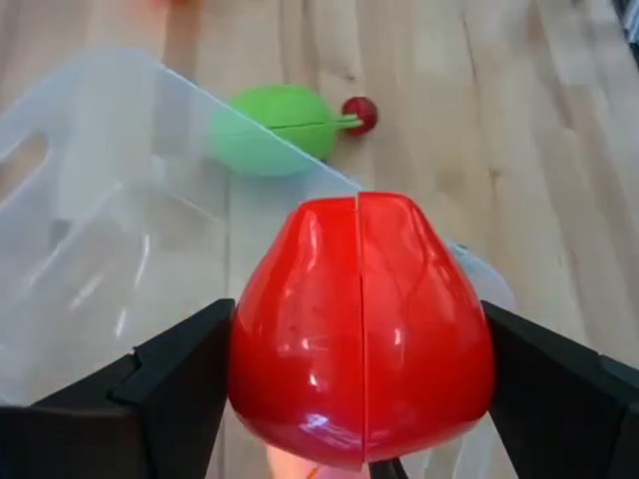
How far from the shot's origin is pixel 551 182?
31.3cm

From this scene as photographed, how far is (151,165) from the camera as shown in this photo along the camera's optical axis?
233mm

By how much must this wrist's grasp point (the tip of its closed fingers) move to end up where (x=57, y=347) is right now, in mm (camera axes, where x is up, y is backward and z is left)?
(-28, -79, 125)

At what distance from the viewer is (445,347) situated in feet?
0.260

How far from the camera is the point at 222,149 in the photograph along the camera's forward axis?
0.221m

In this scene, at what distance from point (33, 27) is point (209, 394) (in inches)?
10.41

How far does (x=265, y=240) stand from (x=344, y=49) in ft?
0.522

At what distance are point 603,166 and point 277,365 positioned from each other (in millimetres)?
351

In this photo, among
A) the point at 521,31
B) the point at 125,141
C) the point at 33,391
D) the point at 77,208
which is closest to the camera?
the point at 33,391

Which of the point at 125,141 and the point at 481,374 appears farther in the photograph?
the point at 125,141

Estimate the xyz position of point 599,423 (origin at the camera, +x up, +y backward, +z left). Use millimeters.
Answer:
(-27, -63, -41)

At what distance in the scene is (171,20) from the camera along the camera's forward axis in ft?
0.898

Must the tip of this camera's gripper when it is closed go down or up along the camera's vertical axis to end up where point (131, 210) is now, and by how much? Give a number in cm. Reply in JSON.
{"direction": "up", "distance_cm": 3.5}

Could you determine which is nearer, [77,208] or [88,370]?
[88,370]

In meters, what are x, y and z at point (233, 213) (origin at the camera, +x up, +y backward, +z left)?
(0.014, -0.236, 0.047)

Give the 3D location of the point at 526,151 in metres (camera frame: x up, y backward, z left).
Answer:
(0.065, -0.318, -0.151)

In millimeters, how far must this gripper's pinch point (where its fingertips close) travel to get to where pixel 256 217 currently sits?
140

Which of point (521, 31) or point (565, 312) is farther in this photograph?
point (521, 31)

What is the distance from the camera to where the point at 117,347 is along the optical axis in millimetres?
196

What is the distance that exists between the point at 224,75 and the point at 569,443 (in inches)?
10.31

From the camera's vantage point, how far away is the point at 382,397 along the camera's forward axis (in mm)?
75

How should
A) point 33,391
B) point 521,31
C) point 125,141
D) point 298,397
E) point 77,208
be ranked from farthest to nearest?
point 521,31, point 125,141, point 77,208, point 33,391, point 298,397

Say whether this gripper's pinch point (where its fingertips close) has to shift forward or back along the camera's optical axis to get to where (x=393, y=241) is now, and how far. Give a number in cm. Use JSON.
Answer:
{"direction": "back", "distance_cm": 2.2}

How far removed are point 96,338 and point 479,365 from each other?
0.175 metres

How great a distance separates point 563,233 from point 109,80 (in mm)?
306

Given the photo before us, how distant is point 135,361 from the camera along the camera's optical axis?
0.071m

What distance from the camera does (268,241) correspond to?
0.236 meters
